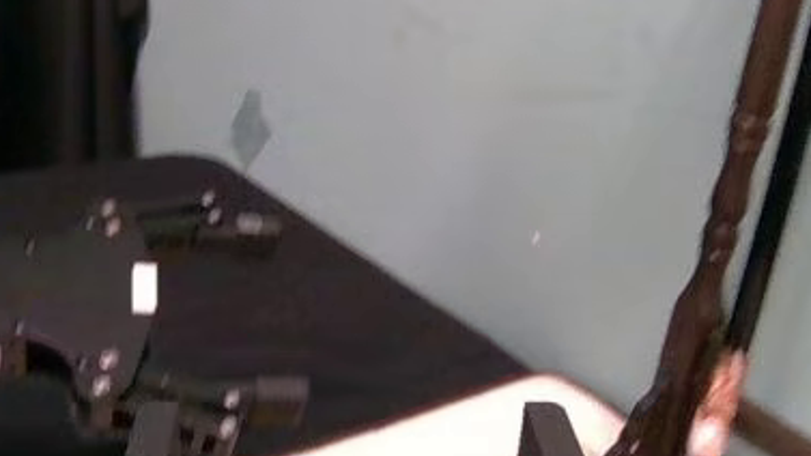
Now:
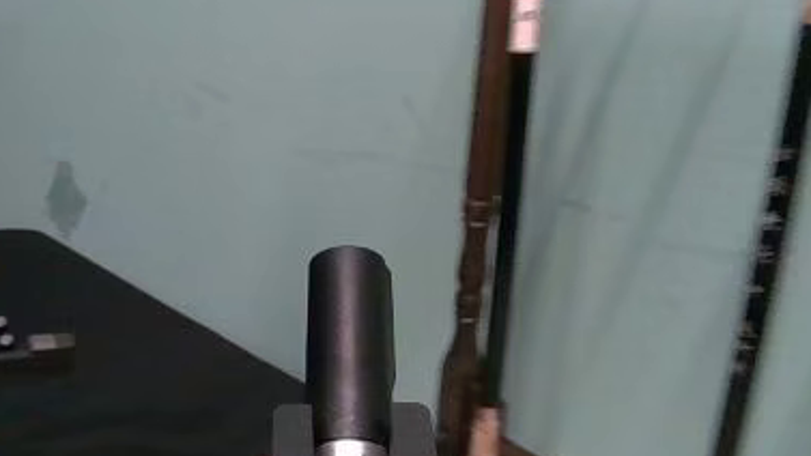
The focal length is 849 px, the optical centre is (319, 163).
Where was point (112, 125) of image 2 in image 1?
[309, 55]
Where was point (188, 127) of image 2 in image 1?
[390, 58]
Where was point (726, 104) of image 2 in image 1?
out of view
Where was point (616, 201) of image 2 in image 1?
out of view
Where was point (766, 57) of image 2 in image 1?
out of view
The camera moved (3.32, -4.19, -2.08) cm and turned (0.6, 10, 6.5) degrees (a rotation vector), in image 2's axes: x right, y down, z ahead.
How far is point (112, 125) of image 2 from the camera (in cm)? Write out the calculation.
Same point in image 1: (309, 55)
Lens distortion: small
Without the rotation = (309, 55) rotated by (-0.6, -10, -6.5) degrees = (147, 72)
Shift in y = 72 − 125 = -53 px
Pixels from centre = 72 − 163 = -91 px
Depth = (focal length × move down − pixels from centre × move ahead) / shift = (849 × (-4.19) − (-91) × (-2.08)) / (-53) = (-3557.31 − 189.28) / (-53) = -3746.59 / (-53) = 70.7 cm
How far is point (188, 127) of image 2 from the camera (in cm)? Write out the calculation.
Same point in image 1: (390, 58)
Lens distortion: small
Without the rotation = (390, 58) rotated by (-0.6, -10, -6.5) degrees = (230, 68)
Shift in y = 68 − 127 = -59 px
Pixels from centre = 68 − 163 = -95 px
Depth = (focal length × move down − pixels from centre × move ahead) / shift = (849 × (-4.19) − (-95) × (-2.08)) / (-59) = (-3557.31 − 197.6) / (-59) = -3754.91 / (-59) = 63.6 cm
